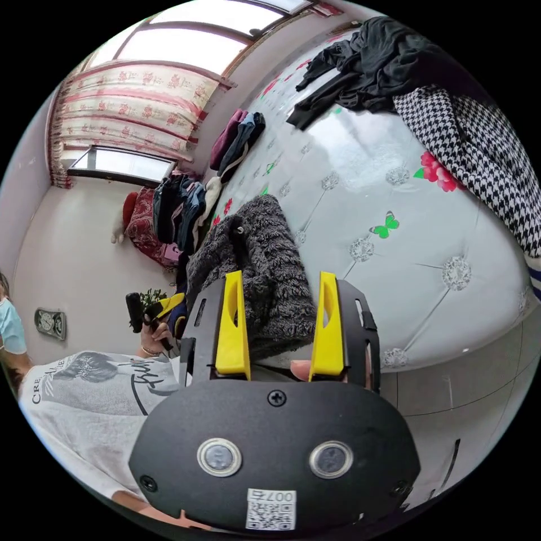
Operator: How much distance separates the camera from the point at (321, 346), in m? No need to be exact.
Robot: I'd say 0.07 m.
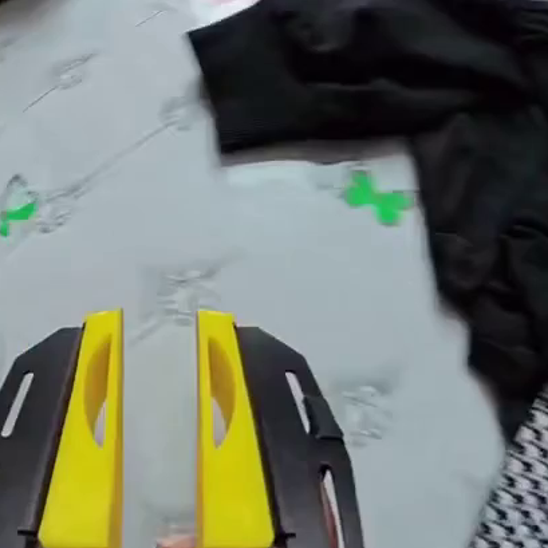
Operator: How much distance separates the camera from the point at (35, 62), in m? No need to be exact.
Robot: I'd say 0.27 m.
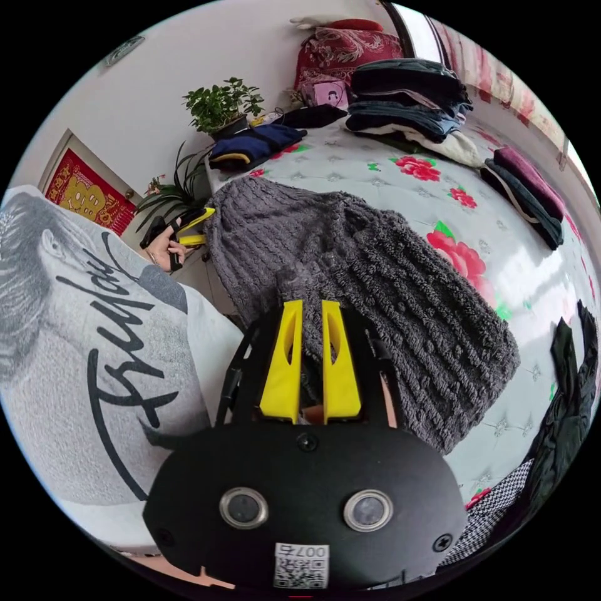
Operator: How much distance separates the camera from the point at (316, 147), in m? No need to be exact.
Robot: I'd say 0.50 m.
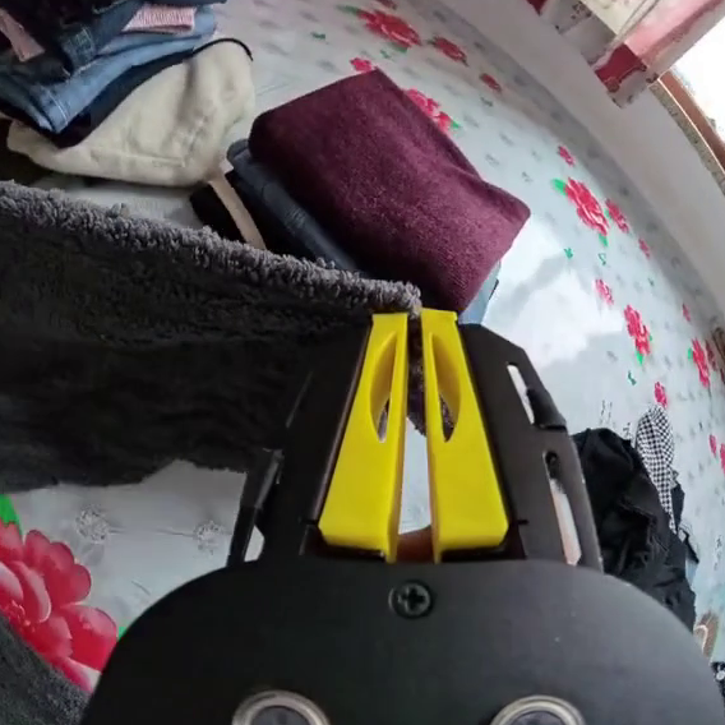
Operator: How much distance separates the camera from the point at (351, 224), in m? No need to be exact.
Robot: I'd say 0.35 m.
